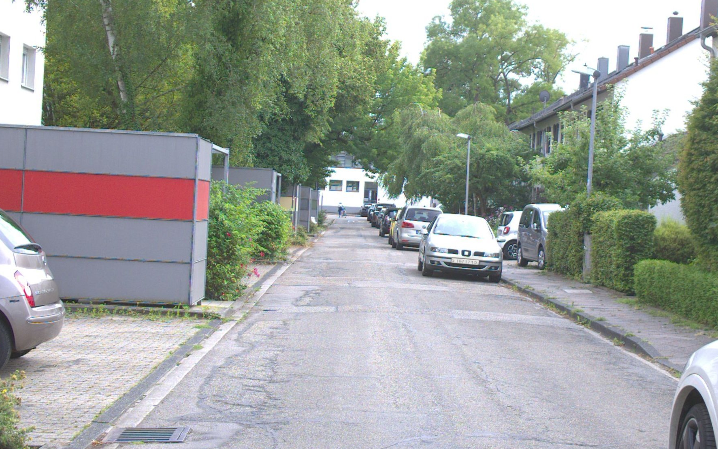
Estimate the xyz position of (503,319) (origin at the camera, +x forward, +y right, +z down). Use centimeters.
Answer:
(1919, 199, 130)

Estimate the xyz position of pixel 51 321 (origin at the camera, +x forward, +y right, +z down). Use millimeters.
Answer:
(11594, -2568, 805)

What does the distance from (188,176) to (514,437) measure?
9681mm

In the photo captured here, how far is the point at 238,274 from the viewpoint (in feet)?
70.0

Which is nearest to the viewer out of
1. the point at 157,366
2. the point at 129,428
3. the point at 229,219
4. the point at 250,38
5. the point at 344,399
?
the point at 129,428

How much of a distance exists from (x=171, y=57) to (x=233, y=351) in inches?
898

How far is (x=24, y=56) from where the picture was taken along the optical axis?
1635 inches

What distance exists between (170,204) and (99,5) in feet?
53.1

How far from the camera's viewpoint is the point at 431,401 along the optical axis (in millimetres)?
10632

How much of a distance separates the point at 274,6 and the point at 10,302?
70.3 feet

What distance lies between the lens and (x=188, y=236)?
59.4ft

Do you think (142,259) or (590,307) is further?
(590,307)

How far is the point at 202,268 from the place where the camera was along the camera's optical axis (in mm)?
18142

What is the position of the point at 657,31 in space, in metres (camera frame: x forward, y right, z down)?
(61.59, 13.24, -8.51)

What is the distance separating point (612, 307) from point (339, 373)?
1027 cm

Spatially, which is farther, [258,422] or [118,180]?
[118,180]

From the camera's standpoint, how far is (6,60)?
39.4 meters

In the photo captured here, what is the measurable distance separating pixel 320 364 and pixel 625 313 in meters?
9.06

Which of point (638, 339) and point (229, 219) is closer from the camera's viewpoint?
point (638, 339)

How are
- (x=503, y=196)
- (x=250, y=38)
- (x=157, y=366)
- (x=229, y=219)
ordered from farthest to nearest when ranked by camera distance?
1. (x=503, y=196)
2. (x=250, y=38)
3. (x=229, y=219)
4. (x=157, y=366)

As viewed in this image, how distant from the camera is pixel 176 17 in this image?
31006 mm

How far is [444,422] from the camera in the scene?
9653 millimetres

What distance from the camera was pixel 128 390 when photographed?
1096 cm
